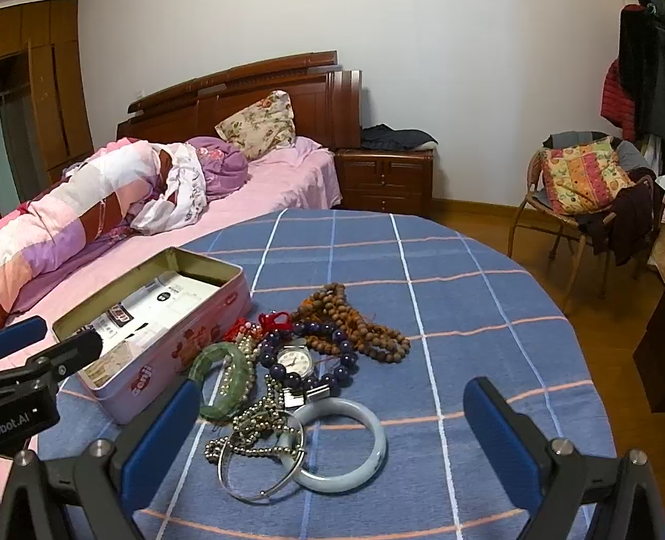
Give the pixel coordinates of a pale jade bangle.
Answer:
(347, 479)

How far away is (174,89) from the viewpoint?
186.4 cm

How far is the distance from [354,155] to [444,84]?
2.548 ft

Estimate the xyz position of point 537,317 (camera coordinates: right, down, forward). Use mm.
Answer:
(211, 46, 276)

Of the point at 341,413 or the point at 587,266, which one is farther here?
the point at 587,266

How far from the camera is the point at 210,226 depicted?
951mm

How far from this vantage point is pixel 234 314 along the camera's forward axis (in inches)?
12.42

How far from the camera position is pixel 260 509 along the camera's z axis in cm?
15.5

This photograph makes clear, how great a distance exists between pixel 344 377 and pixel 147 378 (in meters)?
0.167

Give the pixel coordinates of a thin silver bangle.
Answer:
(255,493)

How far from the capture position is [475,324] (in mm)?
286

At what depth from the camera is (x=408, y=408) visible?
0.219m

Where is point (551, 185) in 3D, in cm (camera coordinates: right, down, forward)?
(93.2, -37.4, 108.8)

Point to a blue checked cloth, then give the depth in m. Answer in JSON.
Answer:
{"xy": [468, 298], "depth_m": 0.318}

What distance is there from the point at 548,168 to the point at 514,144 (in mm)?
693

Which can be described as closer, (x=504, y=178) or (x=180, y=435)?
(x=180, y=435)

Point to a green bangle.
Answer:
(214,358)

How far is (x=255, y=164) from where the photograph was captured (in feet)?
5.220

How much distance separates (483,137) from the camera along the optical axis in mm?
1736

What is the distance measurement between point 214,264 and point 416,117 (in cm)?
185.1

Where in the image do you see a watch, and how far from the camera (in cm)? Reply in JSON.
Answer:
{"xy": [297, 360], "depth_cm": 25.7}

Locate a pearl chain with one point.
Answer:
(255, 420)
